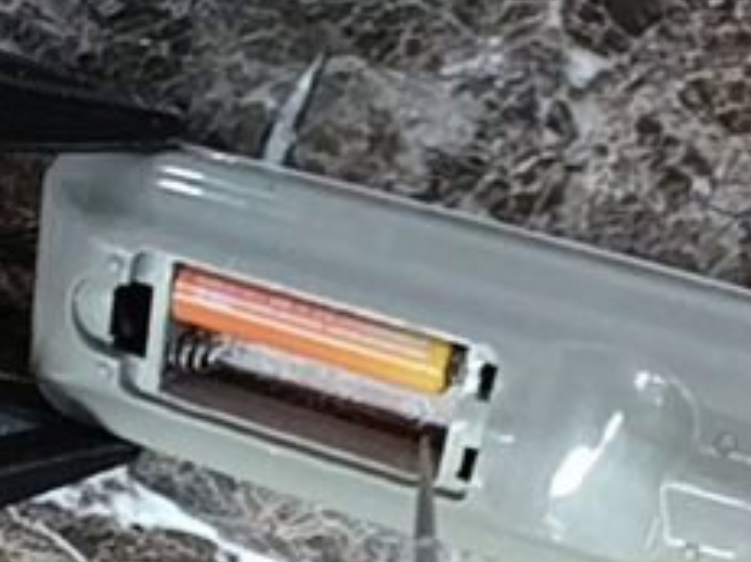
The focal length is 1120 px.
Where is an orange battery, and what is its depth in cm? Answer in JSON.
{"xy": [216, 303], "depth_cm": 16.1}
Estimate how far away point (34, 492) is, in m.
0.168
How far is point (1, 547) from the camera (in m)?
0.210
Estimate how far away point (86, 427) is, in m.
0.176
